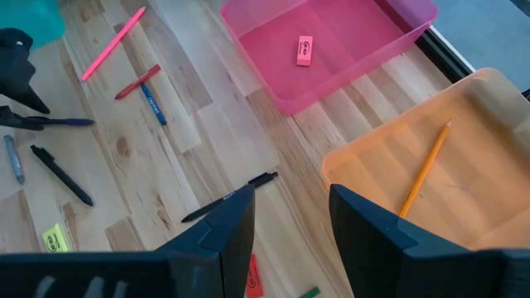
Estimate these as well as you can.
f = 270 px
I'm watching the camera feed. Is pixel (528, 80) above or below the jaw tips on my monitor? above
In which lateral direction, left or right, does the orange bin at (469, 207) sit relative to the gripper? right
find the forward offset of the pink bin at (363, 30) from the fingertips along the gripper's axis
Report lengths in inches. approx. 14.9 in
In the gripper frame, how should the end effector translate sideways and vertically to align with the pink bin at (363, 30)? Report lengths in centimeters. right: 13.9 cm, up: 8.5 cm
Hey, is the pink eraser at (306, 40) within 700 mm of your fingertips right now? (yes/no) yes
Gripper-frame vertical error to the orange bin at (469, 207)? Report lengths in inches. down: 5.4 in
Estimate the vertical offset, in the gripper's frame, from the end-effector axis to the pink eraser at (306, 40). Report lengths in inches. up: 2.7 in
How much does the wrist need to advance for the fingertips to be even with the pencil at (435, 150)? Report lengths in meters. approx. 0.247 m
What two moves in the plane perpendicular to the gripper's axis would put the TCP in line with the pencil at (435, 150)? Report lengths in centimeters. right: 21.5 cm, down: 7.3 cm
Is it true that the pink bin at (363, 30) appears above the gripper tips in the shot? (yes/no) yes
